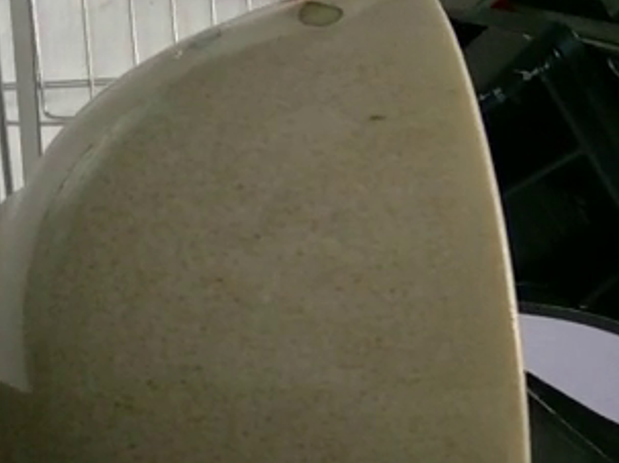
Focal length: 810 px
Operator: Let me know the depth of the spot at (280, 166). I need it in centimeters. A rough figure will do. Number only.
Robot: 9
Operator: For this image, determine the depth of the spot at (211, 390). I need it in centimeters. A rough figure will do. Number only.
Robot: 8
Operator: Tell me how far into the scene the spot at (460, 423) sits, measured from the camera. I need it in centimeters. A rough figure will do. Number only.
Robot: 8
Operator: Can you tell how far the spot at (13, 103) is from the camera? I need it in centimeters. A rough figure will do. Number only.
Robot: 40
Operator: Is distance camera to the spot at (117, 258) smaller than 4 centimetres?
Robot: no
Operator: How much is the distance from the spot at (280, 166) to the spot at (399, 347)? I need it in centimeters. A rough figure will do. Number only.
Robot: 2
Operator: What depth would a depth sensor at the camera report for the spot at (399, 347)? I need it in centimeters. A rough figure will do. Number only.
Robot: 8
